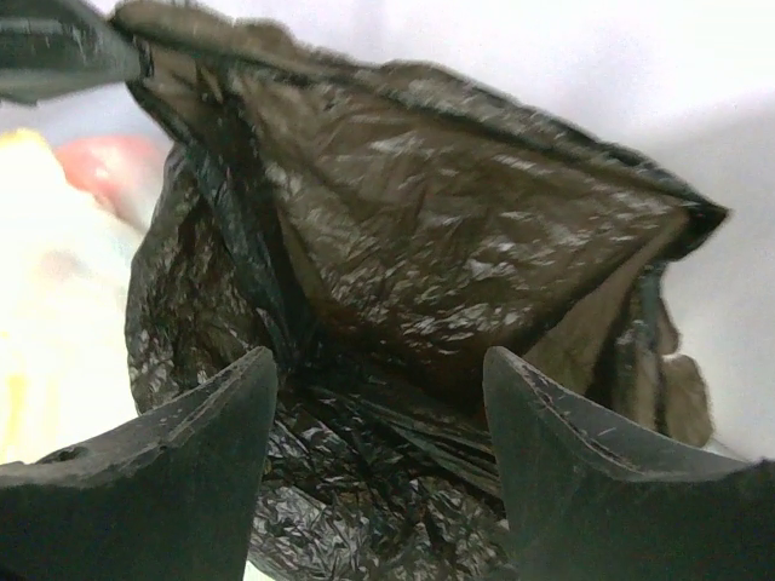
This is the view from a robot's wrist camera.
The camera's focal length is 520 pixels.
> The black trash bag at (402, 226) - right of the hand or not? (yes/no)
yes
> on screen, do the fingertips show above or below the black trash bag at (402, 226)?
The fingertips appear below the black trash bag at (402, 226) in the photo.
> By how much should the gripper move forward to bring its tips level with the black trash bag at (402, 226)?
Something like 13.4 centimeters.
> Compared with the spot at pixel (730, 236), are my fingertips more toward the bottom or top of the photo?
The fingertips are nearer the bottom of the photo than the spot at pixel (730, 236).
